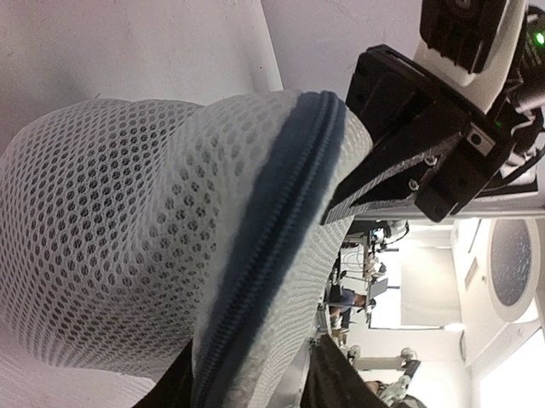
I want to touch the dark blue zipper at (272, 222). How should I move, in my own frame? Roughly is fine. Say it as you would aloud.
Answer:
zero inches right / two inches up / zero inches back
